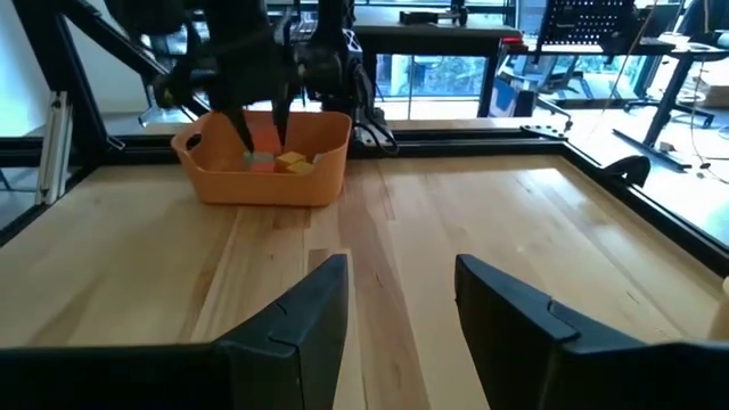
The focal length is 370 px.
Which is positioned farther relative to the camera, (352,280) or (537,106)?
(537,106)

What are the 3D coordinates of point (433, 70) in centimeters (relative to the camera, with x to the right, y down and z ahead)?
(53.7, -117.7, 320.0)

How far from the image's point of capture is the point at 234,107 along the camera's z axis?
1.210 feet

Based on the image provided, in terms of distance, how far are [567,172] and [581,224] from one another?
14.8 centimetres

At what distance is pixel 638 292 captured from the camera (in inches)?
13.60

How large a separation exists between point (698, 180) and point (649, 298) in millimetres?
2791

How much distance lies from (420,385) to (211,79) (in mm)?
319

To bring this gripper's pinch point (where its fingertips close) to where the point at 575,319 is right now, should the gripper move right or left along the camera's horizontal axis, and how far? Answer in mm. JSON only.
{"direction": "right", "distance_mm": 26}

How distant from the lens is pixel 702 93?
3.22 meters

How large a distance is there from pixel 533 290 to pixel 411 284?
272mm

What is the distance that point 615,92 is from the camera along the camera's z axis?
11.080ft

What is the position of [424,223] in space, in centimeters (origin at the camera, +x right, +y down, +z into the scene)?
(6.2, 2.0, 43.2)

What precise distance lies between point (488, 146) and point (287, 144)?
1.040 feet

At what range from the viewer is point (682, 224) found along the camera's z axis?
0.41 m

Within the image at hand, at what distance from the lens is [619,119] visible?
3.23 metres

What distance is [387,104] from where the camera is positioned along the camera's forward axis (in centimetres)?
331.1

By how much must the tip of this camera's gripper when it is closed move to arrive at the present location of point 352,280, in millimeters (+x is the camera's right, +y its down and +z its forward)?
(-28, 52, 240)

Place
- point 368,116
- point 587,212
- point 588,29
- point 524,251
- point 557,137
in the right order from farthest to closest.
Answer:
1. point 588,29
2. point 557,137
3. point 368,116
4. point 587,212
5. point 524,251

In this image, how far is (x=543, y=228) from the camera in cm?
43.2

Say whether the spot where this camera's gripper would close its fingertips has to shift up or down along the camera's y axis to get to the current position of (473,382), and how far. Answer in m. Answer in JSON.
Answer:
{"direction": "down", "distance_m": 0.108}

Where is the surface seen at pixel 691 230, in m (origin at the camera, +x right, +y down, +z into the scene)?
(0.355, 0.027, 0.407)

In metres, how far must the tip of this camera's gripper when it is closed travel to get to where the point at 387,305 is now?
0.23

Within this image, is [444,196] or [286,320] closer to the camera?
[286,320]

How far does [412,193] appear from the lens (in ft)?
1.61

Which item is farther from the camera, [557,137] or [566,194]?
[557,137]

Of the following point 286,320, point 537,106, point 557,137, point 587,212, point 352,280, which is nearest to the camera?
point 286,320

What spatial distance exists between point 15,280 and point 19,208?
0.17 meters
